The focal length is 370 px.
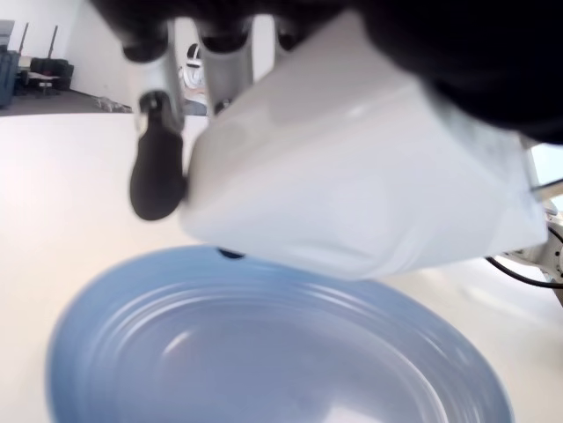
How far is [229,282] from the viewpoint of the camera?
0.174 m

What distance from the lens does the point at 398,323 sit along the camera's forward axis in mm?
168

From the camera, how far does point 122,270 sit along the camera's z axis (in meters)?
0.143

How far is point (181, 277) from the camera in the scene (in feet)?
0.530

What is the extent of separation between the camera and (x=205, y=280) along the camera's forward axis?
0.168 meters
